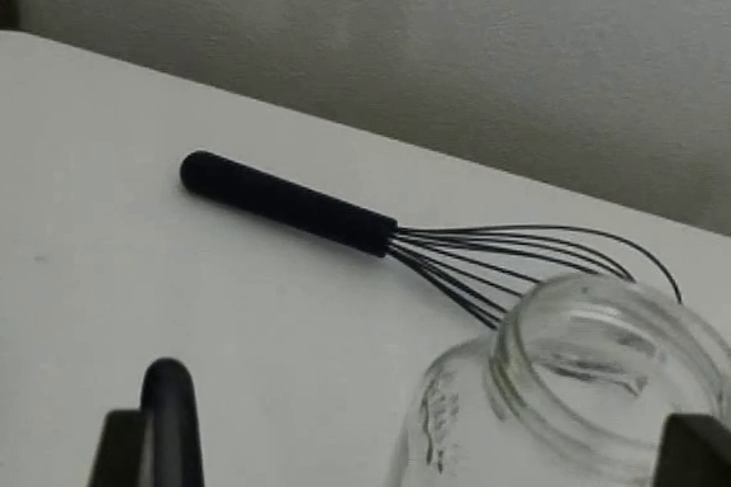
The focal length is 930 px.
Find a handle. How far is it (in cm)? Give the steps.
Location: (216, 178)
Edge pixels: (181, 165), (389, 239)
Size in pixels = √((389 − 181)² + (239 − 165)²) = 221 px
Actual size ≈ 12.0 cm
Distance from the camera = focal length × actual size / size in pixels = 930 × 12.0 / 221 = 50.5 cm
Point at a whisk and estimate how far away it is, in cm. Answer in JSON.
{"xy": [480, 263], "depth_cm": 50.4}
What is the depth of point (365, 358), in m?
0.45
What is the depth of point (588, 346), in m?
0.23
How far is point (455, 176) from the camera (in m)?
0.57
